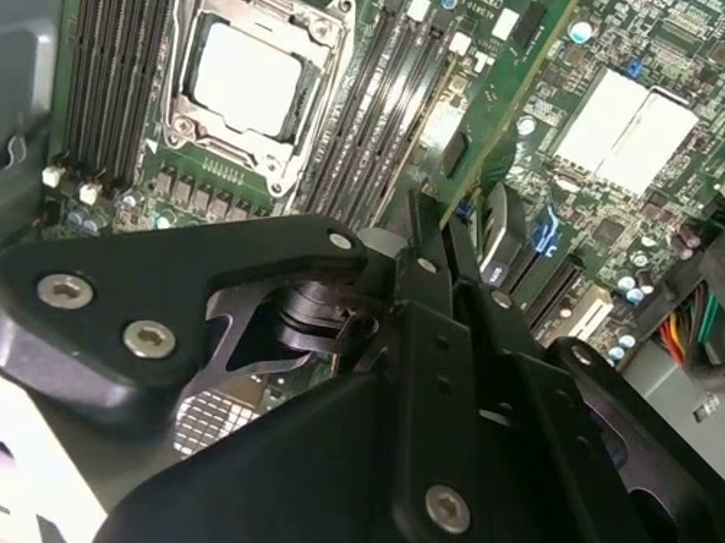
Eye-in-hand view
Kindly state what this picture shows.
The picture shows a black gripper positioned above green circuit boards populated with electronic components.
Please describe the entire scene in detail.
A black mechanical gripper with visible metal screws extends over the interior of an electronic device. Beneath it are green circuit boards with a square, silver-coloured processor area flanked by long, dark slots. Further components and a bundle of coloured wires are visible on the right.
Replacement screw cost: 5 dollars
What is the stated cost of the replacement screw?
5 dollars
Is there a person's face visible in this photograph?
No, no face is visible.
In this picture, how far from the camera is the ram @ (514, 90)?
0.244 meters
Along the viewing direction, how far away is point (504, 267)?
0.212 meters
